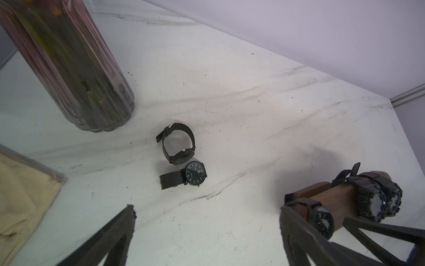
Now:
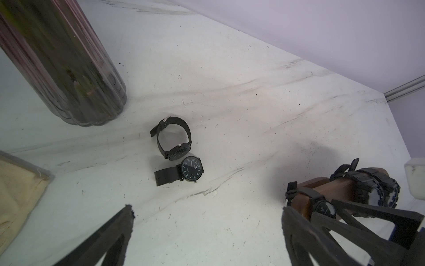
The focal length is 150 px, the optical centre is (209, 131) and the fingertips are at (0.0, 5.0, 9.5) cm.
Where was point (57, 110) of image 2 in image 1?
[71, 117]
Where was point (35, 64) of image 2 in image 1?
[55, 76]
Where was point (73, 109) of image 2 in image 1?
[86, 116]
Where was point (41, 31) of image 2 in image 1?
[62, 49]
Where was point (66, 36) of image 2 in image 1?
[84, 52]
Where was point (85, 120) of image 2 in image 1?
[96, 126]
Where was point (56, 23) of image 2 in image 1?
[76, 41]
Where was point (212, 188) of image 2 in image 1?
[214, 192]
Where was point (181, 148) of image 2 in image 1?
[185, 153]
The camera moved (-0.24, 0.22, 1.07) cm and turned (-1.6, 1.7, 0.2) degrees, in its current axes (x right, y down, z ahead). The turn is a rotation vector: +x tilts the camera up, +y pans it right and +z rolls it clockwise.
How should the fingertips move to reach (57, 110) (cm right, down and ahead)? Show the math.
In image 1: (71, 117)
Lens distortion: small
With the camera's turn undone = (71, 117) rotated by (1.6, -1.7, -0.2) degrees = (62, 113)
Disparity in x = 62 - 57 = 5 px, too small to triangulate
Depth by eye ≈ 19.6 cm
Right of the camera ≈ -20.0 cm
Down from the camera ≈ -2.5 cm
From the fingertips = (right, down, depth) - fingertips = (-20.0, -2.5, 19.6) - (0.0, 5.0, 9.5) = (-20.0, -7.5, 10.1) cm
Would closing now pinch that exact spot? no
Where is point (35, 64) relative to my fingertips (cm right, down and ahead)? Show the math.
In image 1: (55, 76)
Lens distortion: small
With the camera's turn undone = (55, 76) rotated by (1.6, -1.7, -0.2) degrees = (44, 70)
Disparity in x = 44 - 35 = 9 px, too small to triangulate
Depth by eye ≈ 14.1 cm
Right of the camera ≈ -16.4 cm
Down from the camera ≈ -5.9 cm
From the fingertips = (right, down, depth) - fingertips = (-16.4, -5.9, 14.1) - (0.0, 5.0, 9.5) = (-16.4, -10.9, 4.6) cm
Would closing now pinch that exact spot? no
